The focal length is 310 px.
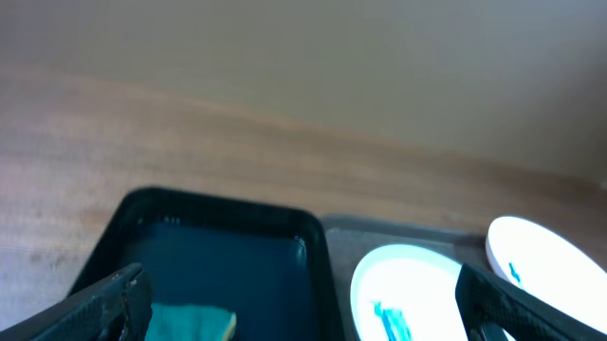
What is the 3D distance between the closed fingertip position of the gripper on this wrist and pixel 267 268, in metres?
0.210

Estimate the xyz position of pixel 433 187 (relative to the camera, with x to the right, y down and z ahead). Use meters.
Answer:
(0.232, 0.028, 0.549)

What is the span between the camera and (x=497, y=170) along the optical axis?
2.340ft

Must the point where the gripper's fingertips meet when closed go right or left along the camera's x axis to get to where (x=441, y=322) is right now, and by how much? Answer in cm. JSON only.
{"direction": "right", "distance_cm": 13.6}

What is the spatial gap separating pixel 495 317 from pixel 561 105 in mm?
837

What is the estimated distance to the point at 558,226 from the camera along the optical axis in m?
0.560

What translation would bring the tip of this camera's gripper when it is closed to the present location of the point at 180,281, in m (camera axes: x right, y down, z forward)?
(-0.103, 0.060, 0.163)

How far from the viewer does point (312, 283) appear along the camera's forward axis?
0.948ft

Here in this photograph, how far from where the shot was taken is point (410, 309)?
304 mm

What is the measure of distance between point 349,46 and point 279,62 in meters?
0.129

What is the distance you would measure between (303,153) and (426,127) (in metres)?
0.323

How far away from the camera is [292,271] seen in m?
0.298

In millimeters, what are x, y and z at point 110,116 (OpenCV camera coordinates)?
(-278, -78, 439)

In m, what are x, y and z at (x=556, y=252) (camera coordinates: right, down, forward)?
(0.352, 0.114, 0.425)

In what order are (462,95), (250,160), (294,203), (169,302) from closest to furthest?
(169,302) → (294,203) → (250,160) → (462,95)

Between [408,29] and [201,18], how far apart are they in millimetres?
357

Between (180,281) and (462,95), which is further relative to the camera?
(462,95)

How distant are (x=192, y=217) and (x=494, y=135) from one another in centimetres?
70.6

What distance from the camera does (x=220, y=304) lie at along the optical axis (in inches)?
9.88

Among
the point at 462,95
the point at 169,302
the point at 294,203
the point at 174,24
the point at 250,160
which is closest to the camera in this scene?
the point at 169,302

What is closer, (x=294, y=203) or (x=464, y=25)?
(x=294, y=203)

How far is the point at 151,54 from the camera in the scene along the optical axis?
1.693 ft

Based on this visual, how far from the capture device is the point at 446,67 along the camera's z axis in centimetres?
60.0

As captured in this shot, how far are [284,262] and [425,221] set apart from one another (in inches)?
9.68

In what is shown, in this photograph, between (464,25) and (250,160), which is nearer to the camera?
(250,160)

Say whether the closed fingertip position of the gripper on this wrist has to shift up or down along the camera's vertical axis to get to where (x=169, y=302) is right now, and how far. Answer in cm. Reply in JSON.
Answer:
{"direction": "down", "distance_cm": 7.0}

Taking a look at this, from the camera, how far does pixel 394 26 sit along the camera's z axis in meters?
0.541
